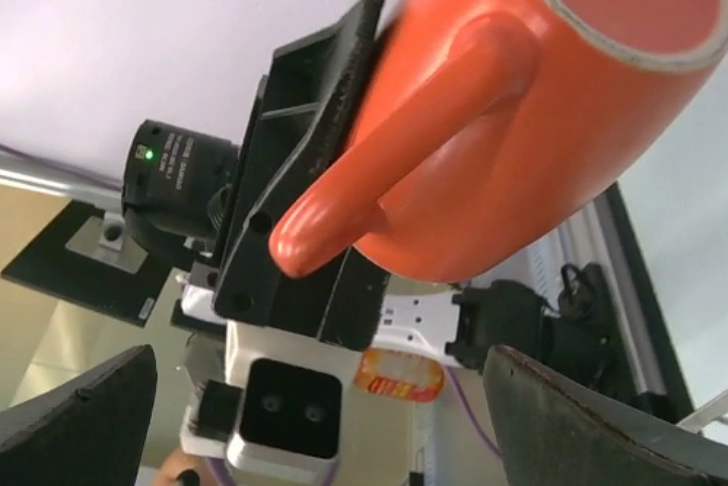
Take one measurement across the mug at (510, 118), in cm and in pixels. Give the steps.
Actual span ≈ 6.5 cm
Endpoints: (395, 22), (599, 192)
Apparent span = √((599 − 395)² + (192 − 22)²) = 266 px
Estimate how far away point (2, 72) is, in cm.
69.6
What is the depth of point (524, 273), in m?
0.757
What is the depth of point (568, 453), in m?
0.100
